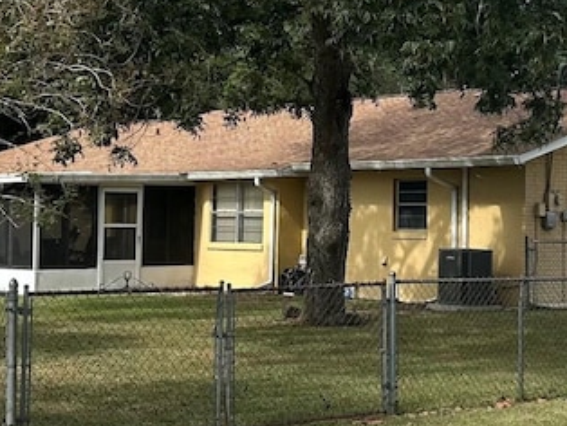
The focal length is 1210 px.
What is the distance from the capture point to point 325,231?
18.1m

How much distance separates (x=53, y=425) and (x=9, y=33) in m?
3.35

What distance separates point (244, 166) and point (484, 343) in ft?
34.4

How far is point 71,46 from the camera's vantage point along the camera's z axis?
9.51m

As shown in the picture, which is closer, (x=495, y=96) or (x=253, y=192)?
(x=495, y=96)

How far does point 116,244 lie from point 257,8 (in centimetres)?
934

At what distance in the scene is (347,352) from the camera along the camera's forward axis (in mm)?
14675

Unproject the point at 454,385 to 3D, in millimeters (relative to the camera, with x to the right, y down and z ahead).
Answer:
(1745, 1763, 12317)

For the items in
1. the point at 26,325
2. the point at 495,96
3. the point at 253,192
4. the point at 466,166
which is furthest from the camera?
the point at 253,192

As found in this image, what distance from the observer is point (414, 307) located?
21223 millimetres

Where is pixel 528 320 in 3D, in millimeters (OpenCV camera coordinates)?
(3751, 1648, 18420)

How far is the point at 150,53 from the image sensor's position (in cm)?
1608

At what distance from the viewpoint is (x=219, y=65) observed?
709 inches

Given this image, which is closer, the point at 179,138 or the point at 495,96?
the point at 495,96

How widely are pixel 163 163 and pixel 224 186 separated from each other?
1633mm

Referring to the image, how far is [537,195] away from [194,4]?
26.2 feet

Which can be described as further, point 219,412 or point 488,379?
point 488,379

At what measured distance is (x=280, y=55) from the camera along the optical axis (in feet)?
62.4

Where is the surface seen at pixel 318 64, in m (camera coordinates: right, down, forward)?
(0.52, -2.20, 17.83)

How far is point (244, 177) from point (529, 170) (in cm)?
648

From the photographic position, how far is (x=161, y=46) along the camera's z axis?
52.8 ft

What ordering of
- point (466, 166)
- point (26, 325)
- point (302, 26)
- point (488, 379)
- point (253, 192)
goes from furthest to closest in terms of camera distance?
point (253, 192), point (466, 166), point (302, 26), point (488, 379), point (26, 325)

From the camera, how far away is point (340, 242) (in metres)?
18.2
